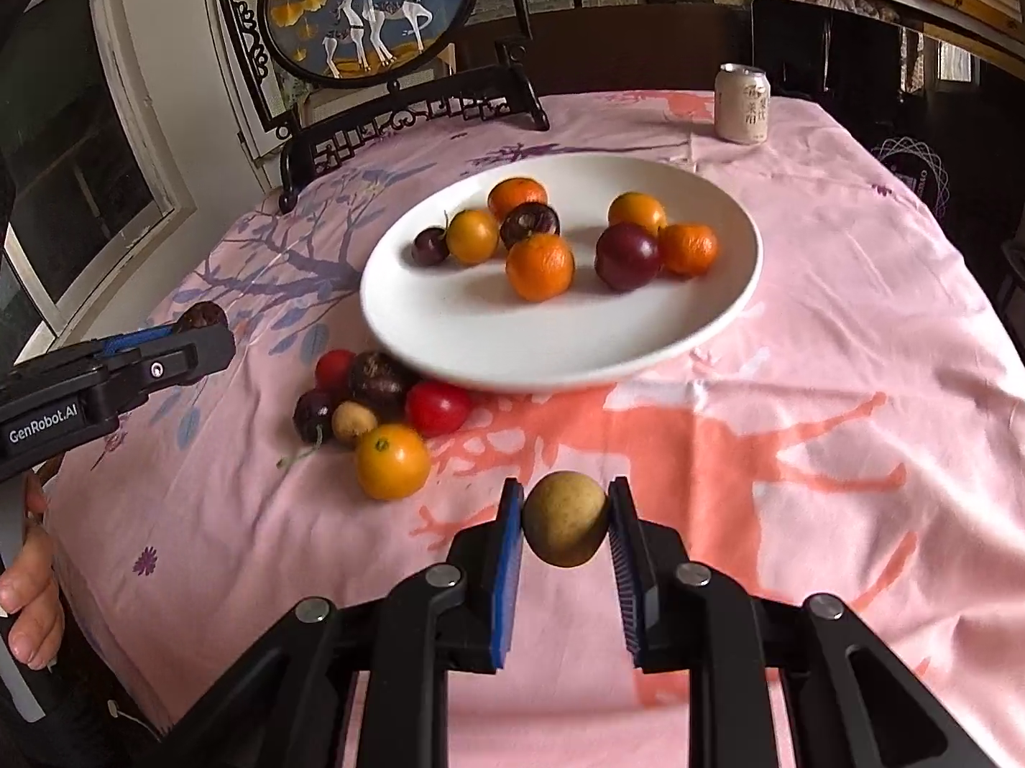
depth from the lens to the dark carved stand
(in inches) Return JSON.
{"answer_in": 21}
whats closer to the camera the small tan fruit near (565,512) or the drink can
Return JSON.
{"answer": "small tan fruit"}
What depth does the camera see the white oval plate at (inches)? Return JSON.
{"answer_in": 10}
